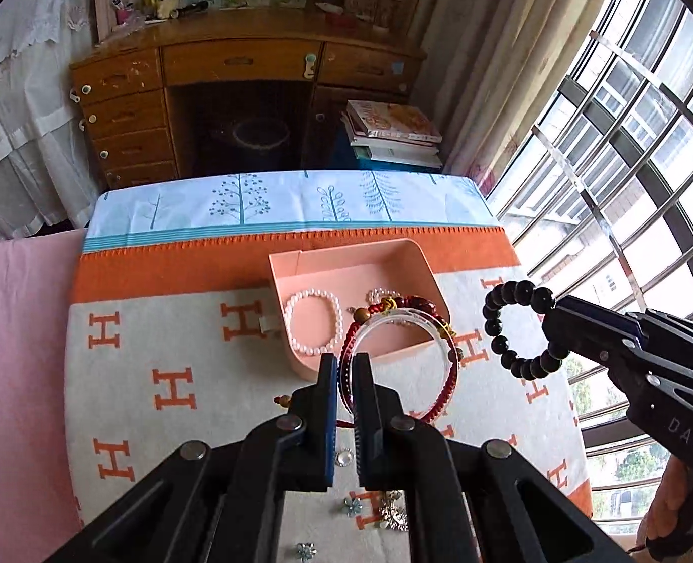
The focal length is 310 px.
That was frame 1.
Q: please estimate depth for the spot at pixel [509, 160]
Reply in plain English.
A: Looks like 635 millimetres.
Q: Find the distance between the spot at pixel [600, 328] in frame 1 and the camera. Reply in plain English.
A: The camera is 108 millimetres from the spot at pixel [600, 328] in frame 1.
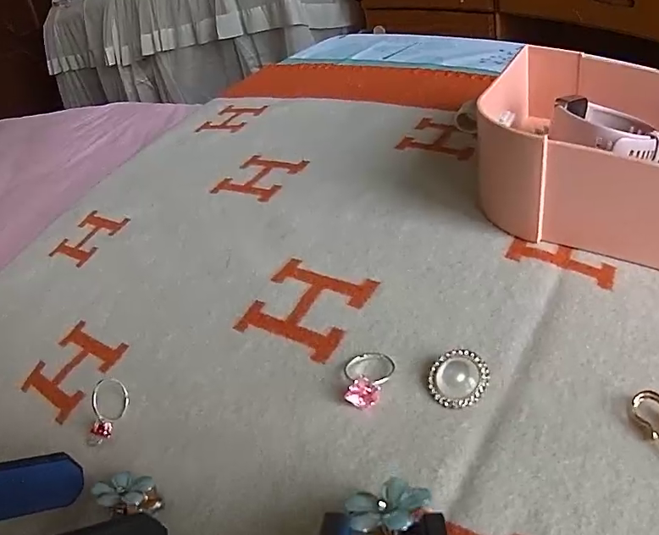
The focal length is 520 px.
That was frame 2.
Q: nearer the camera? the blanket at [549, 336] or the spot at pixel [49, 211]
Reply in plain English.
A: The nearer one is the blanket at [549, 336].
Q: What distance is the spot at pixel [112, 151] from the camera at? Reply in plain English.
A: I'd say 783 millimetres.
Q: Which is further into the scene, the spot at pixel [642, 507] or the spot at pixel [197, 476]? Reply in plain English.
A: The farther one is the spot at pixel [197, 476].
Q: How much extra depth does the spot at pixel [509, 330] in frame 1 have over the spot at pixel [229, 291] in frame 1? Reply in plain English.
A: 56 millimetres.
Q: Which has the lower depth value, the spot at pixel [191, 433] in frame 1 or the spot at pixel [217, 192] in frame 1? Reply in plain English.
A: The spot at pixel [191, 433] in frame 1, I think.
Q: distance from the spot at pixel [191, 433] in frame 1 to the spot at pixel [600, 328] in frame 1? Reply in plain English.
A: About 332 millimetres, straight-line.
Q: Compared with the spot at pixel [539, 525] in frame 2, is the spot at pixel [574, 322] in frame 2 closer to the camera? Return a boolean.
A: False
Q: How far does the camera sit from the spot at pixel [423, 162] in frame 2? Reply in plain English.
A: Approximately 273 millimetres.
